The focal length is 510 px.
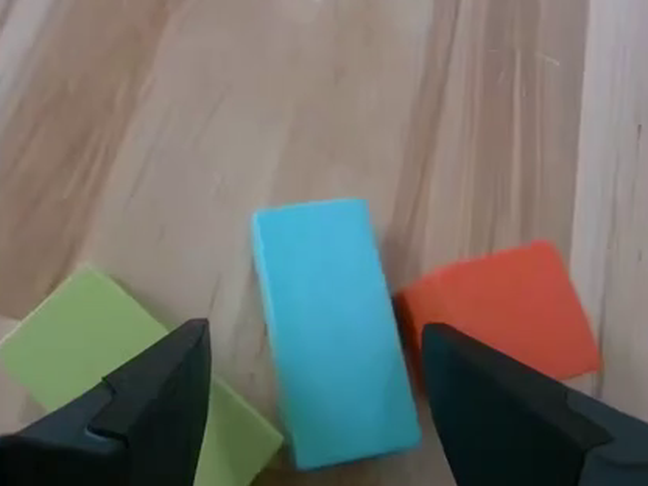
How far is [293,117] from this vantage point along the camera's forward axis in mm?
151

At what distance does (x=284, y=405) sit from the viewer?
0.370ft

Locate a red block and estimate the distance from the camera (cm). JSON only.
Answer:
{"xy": [500, 312], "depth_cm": 11.1}

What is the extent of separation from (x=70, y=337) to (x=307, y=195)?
0.072 meters

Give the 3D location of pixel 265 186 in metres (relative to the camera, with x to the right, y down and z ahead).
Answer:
(-0.017, -0.016, 0.142)

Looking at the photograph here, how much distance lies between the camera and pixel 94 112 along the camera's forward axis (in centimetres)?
14.0

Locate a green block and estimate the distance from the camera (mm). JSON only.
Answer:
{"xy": [88, 337], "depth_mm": 108}

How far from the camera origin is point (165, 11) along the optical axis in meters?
0.154

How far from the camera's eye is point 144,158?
139 millimetres

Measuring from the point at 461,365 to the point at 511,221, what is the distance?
0.251ft

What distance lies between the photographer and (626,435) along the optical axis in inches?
2.48

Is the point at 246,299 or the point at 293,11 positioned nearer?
the point at 246,299

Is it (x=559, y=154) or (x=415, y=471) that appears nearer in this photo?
(x=415, y=471)

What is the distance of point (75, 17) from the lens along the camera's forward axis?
0.487 feet

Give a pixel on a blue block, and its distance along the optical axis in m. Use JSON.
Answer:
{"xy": [332, 326], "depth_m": 0.117}

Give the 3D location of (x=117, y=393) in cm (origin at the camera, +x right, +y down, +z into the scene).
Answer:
(-3.0, 2.2, 7.0)

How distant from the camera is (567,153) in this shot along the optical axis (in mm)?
164

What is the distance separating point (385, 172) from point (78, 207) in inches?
3.41

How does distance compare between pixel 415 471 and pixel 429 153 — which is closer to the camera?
pixel 415 471

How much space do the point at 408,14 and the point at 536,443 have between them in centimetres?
14.4
